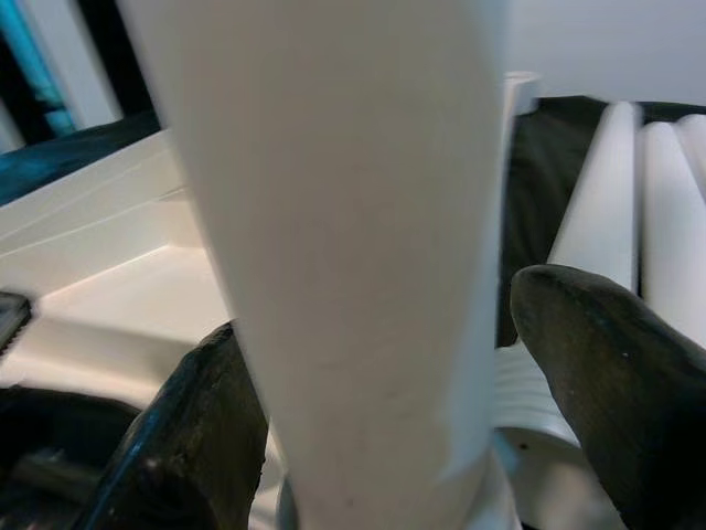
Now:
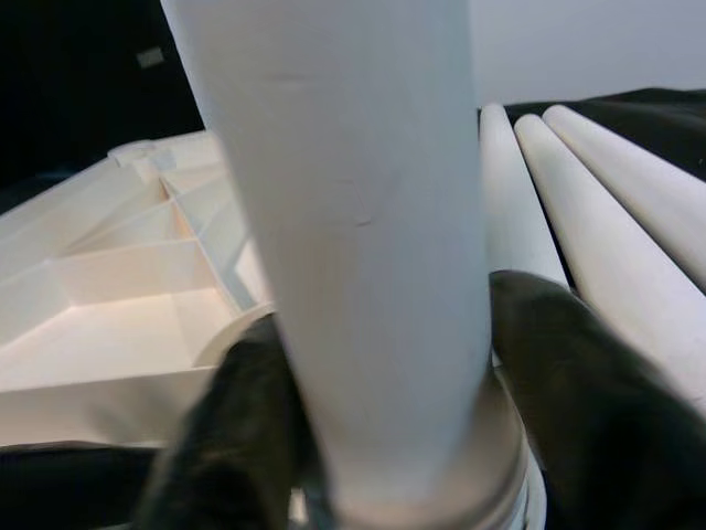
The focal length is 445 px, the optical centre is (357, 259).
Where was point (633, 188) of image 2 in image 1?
out of view
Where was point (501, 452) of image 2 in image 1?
out of view
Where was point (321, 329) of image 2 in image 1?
[291, 398]
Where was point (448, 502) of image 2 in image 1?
out of view
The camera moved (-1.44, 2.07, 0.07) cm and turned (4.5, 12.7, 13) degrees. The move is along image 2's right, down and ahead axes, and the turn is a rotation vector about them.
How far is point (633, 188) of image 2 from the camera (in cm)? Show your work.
Match in image 1: out of view, so can't triangulate
Depth: about 21.2 cm
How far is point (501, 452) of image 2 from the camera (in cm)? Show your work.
Match in image 1: out of view, so can't triangulate
Depth: about 7.8 cm
